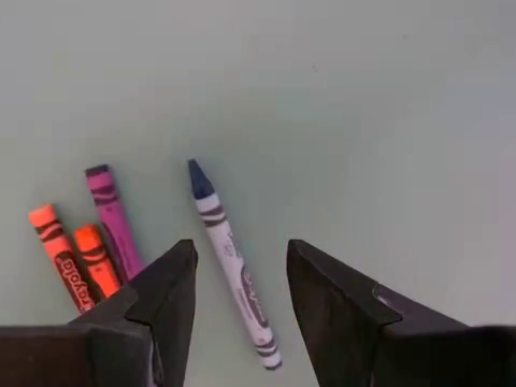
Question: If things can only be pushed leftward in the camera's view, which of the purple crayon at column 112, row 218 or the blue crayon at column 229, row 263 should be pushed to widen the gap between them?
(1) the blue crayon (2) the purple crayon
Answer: 2

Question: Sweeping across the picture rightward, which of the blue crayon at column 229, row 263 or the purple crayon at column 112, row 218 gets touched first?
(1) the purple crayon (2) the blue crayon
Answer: 1

